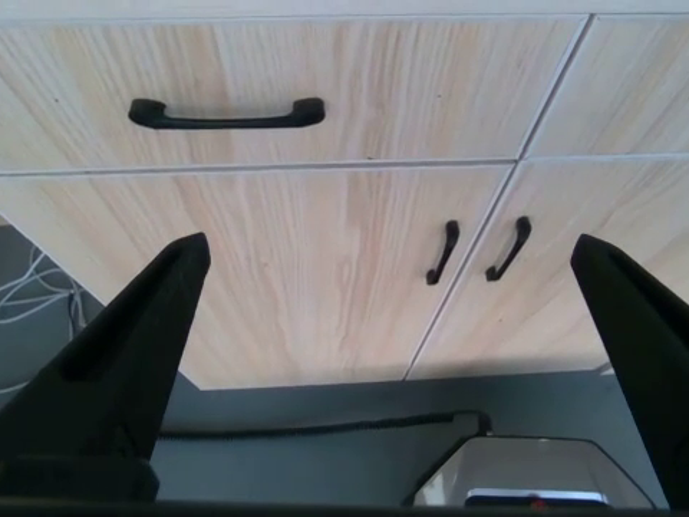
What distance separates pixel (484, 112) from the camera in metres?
0.340 metres
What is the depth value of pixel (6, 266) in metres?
1.147 metres
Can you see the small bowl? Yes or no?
no
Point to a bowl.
I don't see a bowl.
